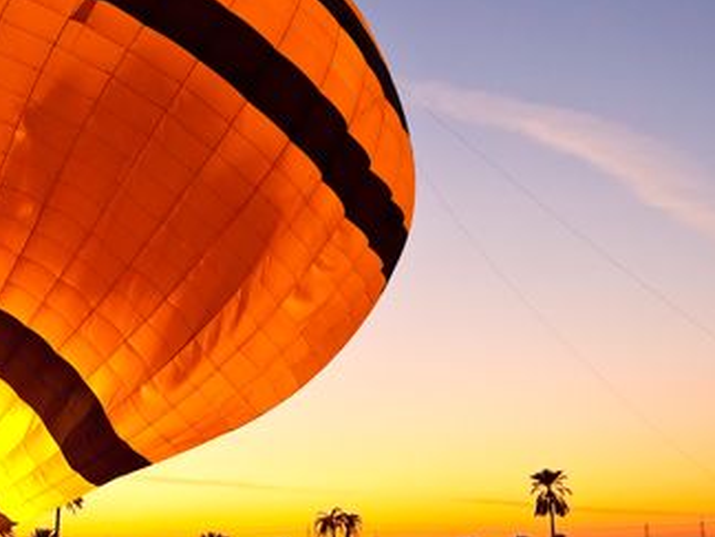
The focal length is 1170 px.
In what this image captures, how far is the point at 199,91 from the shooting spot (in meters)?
18.8

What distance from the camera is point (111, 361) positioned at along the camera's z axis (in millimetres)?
19179

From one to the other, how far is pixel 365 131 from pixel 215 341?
184 inches

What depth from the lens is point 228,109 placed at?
18945mm

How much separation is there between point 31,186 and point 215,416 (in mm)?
5466

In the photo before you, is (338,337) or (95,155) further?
(338,337)

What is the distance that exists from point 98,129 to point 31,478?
19.6ft

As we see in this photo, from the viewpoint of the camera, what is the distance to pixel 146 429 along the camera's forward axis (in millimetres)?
20127

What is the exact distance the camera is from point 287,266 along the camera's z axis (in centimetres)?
2009

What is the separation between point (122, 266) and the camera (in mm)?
18810

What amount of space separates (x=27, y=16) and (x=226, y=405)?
7.54 m

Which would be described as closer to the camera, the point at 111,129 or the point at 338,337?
the point at 111,129

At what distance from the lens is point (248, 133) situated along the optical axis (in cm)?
1910

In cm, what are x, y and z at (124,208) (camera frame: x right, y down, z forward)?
(-375, -96, 1866)

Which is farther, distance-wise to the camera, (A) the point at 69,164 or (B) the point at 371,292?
(B) the point at 371,292

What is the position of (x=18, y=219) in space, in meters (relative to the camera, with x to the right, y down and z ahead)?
(-5.39, -0.77, 18.39)

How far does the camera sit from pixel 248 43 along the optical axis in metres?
19.3

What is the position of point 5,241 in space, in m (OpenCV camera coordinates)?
(-5.61, -0.42, 18.41)

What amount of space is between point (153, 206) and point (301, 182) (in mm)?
2575

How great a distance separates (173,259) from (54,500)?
4.74 metres

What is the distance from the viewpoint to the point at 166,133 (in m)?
18.7
